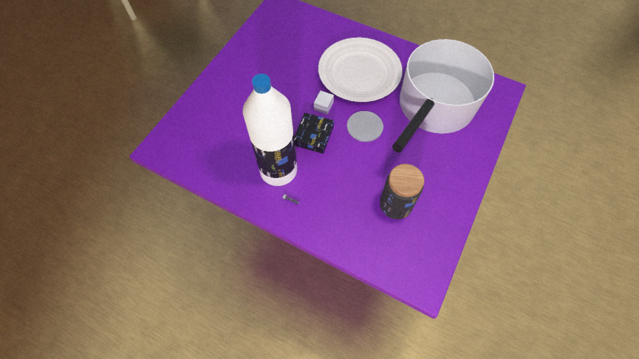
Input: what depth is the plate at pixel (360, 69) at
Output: 1.076 meters
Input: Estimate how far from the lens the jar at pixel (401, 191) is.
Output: 0.774 meters
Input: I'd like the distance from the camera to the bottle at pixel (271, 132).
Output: 0.727 meters
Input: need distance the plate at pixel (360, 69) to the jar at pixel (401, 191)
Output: 0.442 meters
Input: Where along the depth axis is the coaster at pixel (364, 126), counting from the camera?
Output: 0.994 meters
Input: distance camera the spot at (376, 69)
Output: 1.076 meters
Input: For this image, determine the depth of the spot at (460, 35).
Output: 2.036 meters
